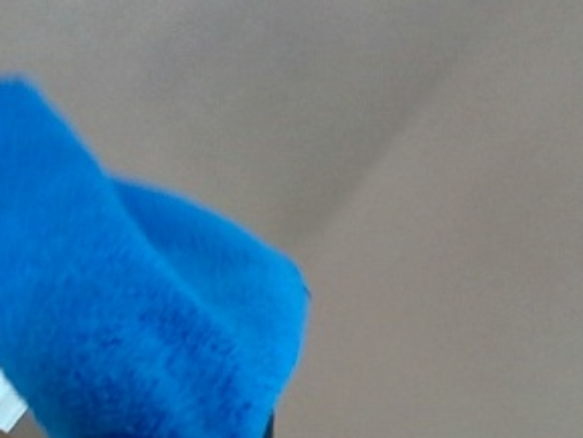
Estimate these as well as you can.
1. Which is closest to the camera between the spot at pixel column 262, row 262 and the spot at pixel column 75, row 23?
The spot at pixel column 262, row 262.
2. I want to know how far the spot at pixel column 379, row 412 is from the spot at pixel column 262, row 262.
0.343 m.
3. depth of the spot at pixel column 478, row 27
0.482 m.
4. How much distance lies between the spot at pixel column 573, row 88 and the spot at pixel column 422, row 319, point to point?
0.180 m.
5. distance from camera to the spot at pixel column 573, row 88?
0.503 m.
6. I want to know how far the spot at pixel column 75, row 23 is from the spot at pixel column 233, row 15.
0.088 m.
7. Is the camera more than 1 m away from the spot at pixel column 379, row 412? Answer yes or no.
No.
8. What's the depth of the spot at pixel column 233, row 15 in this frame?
0.439 m.
